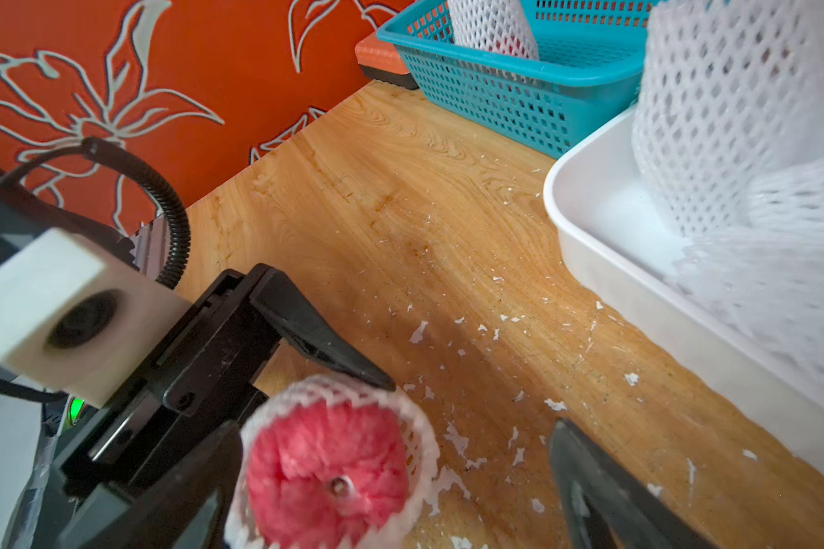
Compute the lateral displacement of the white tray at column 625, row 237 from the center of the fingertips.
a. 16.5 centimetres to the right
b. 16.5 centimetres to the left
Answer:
a
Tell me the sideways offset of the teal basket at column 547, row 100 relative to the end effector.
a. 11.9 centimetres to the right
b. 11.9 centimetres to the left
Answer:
a
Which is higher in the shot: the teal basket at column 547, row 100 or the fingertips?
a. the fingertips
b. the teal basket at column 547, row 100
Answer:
b
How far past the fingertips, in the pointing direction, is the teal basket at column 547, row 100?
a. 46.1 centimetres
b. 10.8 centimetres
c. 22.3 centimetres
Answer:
c
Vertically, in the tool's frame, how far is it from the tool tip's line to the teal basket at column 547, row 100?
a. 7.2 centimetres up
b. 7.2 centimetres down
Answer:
a
